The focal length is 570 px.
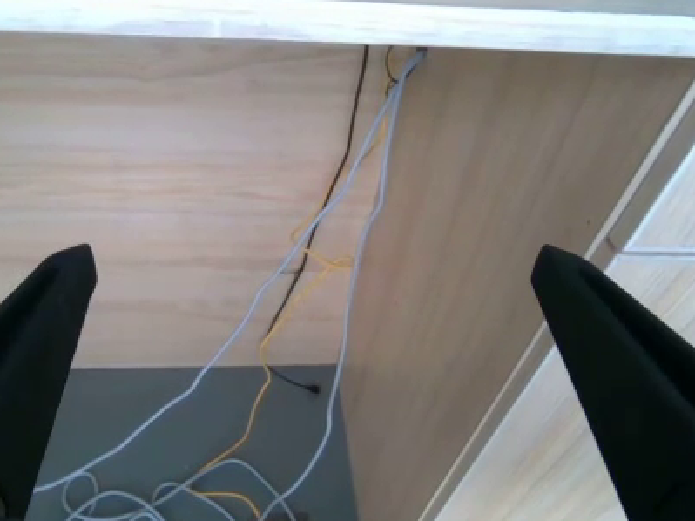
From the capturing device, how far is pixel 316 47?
2.472ft

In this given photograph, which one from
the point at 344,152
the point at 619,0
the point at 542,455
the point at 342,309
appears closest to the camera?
the point at 619,0

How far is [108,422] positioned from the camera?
1.055m

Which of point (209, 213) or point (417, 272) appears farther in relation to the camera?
point (209, 213)

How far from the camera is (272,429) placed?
110.1cm

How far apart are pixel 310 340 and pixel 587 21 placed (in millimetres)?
915

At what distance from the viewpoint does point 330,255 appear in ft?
3.283

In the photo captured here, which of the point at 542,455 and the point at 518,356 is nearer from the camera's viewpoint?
the point at 518,356

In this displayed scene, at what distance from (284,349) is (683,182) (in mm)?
872

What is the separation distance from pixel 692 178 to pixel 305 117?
1.712ft

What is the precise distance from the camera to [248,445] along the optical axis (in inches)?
42.28

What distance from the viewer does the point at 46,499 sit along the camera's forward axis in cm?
95.6

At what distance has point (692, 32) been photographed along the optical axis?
32.2 cm

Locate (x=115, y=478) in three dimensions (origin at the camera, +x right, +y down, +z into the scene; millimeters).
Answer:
(-427, 403, 997)

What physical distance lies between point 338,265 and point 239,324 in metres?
0.241

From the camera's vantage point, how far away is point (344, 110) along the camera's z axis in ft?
2.664

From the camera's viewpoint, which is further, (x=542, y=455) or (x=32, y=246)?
(x=32, y=246)

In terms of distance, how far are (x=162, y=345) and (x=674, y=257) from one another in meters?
0.916

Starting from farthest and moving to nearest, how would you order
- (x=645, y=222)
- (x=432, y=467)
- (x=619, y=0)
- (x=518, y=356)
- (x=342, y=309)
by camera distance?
(x=342, y=309) → (x=432, y=467) → (x=518, y=356) → (x=645, y=222) → (x=619, y=0)

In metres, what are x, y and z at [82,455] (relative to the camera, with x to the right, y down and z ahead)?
(-0.496, 0.367, 1.008)

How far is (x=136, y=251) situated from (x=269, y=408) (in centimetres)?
41.4

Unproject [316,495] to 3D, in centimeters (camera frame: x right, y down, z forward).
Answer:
(-5.9, 43.5, 103.7)

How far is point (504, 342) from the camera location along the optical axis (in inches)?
21.10
